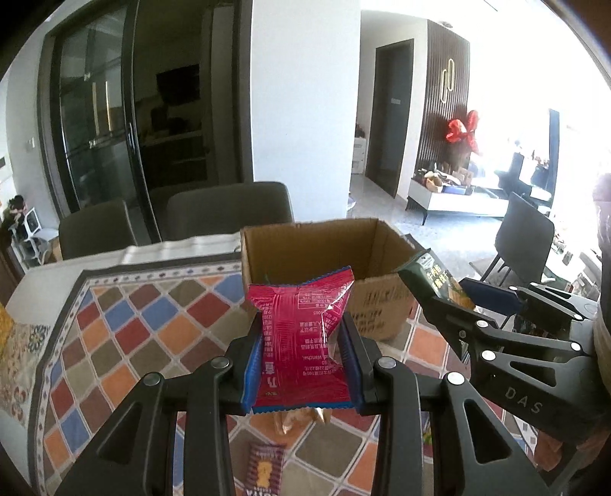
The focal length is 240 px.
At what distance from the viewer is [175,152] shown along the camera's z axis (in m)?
2.555

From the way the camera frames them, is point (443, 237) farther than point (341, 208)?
Yes

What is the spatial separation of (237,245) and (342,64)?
1.159m

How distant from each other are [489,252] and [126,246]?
9.222 feet

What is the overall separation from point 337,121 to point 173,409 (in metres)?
1.397

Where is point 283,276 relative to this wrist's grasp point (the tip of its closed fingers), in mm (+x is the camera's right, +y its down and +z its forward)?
(-33, -6, 277)

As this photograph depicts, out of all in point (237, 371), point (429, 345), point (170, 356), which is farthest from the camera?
point (429, 345)

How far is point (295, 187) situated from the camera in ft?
4.465

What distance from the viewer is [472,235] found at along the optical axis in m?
2.113

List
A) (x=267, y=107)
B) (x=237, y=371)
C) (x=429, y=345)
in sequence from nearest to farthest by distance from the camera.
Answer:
1. (x=237, y=371)
2. (x=429, y=345)
3. (x=267, y=107)

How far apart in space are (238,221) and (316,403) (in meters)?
0.597

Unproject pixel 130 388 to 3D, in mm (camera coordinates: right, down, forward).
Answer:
(-275, 206, 255)

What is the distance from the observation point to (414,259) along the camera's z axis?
0.147 m

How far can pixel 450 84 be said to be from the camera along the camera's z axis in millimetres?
1541

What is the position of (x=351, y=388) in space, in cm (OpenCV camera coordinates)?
(1.8, 4.8, 7.7)

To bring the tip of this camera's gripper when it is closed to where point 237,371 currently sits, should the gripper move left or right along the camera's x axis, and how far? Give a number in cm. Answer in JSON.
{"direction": "left", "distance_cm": 2.3}

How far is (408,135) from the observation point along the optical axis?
2.185 meters

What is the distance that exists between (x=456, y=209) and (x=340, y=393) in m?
2.705

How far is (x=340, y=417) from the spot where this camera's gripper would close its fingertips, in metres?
0.225

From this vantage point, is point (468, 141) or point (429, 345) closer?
point (429, 345)

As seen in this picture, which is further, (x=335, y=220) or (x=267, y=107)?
(x=267, y=107)

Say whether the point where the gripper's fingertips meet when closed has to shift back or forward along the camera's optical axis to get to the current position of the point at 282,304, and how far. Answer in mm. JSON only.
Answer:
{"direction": "back", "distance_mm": 21}

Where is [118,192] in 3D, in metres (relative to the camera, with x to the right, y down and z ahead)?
(-1.249, -0.454, 1.188)

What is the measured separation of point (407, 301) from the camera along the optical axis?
0.298 meters

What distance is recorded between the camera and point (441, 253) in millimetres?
1830

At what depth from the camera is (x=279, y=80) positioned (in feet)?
3.116
